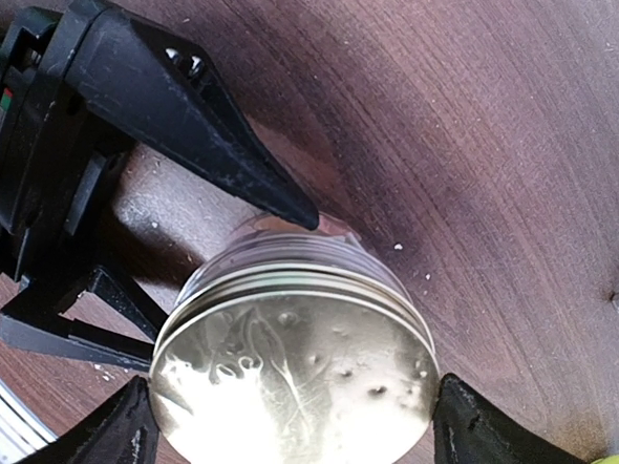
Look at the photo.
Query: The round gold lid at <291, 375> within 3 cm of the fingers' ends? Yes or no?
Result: Yes.
